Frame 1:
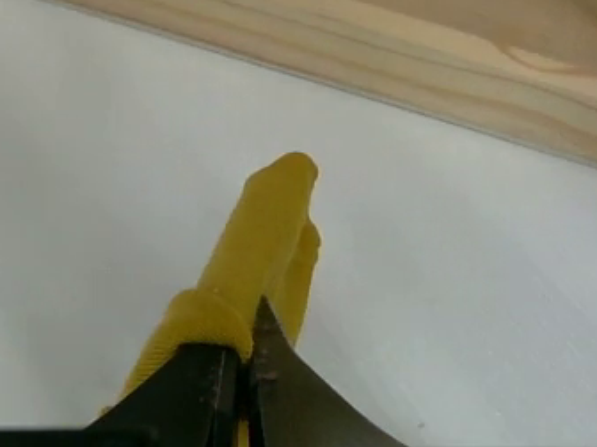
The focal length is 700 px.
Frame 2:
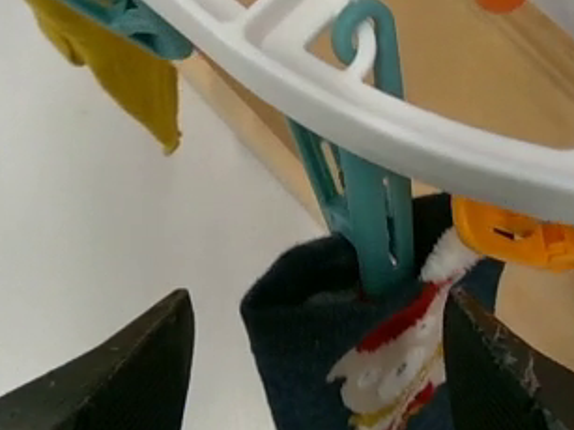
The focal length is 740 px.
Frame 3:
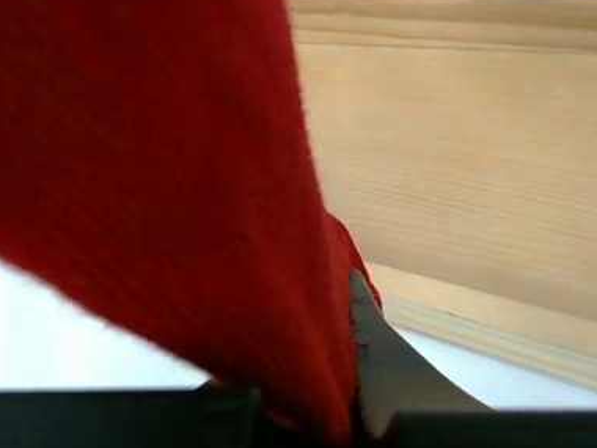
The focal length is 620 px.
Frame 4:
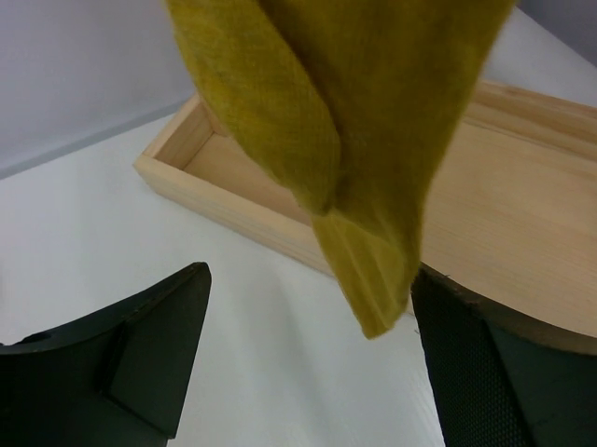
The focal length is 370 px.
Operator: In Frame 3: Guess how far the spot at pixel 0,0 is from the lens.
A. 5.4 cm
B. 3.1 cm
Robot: A.
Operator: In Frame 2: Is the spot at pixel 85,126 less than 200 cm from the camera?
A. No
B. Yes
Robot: B.
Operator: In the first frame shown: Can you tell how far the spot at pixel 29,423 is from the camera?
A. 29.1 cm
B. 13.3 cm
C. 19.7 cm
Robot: A.
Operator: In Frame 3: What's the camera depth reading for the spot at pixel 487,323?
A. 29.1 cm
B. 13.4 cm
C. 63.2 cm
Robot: A.
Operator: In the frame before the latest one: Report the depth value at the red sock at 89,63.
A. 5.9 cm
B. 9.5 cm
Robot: A.
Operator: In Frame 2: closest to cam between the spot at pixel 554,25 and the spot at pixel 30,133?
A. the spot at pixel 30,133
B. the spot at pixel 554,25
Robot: B.
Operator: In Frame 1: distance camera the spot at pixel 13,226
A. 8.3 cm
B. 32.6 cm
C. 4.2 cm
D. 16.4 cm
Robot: B.
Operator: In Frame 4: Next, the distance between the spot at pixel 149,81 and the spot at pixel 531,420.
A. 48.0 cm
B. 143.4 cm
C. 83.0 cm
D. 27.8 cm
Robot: A.
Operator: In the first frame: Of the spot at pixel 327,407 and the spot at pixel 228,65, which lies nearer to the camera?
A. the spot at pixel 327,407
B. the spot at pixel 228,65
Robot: A.
